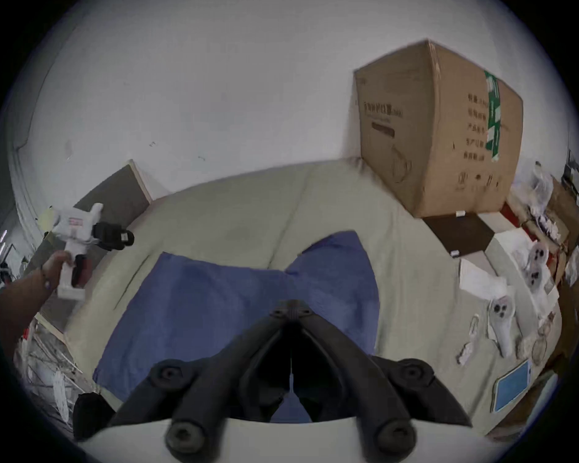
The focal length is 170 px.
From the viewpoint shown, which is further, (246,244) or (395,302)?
(246,244)

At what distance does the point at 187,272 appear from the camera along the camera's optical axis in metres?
0.40

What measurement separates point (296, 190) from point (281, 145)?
0.38 meters

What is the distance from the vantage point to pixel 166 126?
2.480ft

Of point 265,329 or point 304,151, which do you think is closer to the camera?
point 265,329

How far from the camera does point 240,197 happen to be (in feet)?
2.32

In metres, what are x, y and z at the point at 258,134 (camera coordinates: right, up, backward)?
(-0.167, 0.516, -0.833)

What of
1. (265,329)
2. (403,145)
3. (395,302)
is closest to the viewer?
(265,329)

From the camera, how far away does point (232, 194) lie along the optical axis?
2.451ft

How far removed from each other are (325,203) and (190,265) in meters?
0.45

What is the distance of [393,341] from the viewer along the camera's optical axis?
0.701 ft

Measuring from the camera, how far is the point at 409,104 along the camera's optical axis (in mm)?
313

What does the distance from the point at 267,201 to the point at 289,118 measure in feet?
1.63

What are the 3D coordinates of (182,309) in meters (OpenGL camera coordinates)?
(-0.233, -0.171, -0.310)

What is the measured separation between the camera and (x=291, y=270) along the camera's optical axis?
360 mm

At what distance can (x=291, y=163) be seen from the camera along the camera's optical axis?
0.93 metres

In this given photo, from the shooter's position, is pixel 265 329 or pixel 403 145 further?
pixel 403 145

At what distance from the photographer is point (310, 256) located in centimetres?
38.0

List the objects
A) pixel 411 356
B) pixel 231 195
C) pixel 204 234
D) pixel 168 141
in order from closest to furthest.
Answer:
pixel 411 356 < pixel 204 234 < pixel 231 195 < pixel 168 141

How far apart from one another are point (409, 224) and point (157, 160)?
139.2cm

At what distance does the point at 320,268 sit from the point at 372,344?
0.18 meters

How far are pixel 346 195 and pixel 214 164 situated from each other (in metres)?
0.79

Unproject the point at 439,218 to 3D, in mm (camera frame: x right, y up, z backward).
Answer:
(453, 37, -399)
